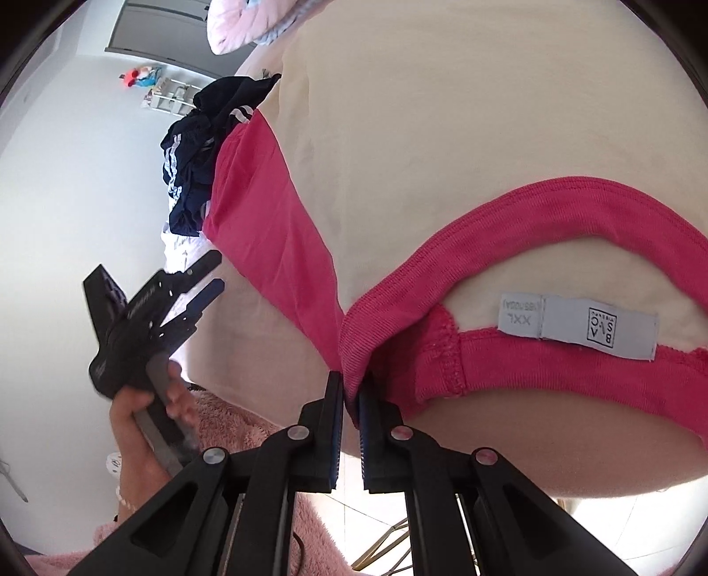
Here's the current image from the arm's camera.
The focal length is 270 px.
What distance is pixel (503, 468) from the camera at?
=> Pixel (503, 468) sits 5 centimeters from the camera.
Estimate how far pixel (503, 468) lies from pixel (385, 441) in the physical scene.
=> The actual distance between pixel (385, 441) and pixel (503, 468) is close to 3 centimeters.
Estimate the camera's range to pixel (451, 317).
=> In this image, the depth of pixel (451, 317) is roughly 9 centimeters.
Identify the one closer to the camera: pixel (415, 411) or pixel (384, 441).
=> Of pixel (415, 411) and pixel (384, 441), the shallower in depth is pixel (384, 441).
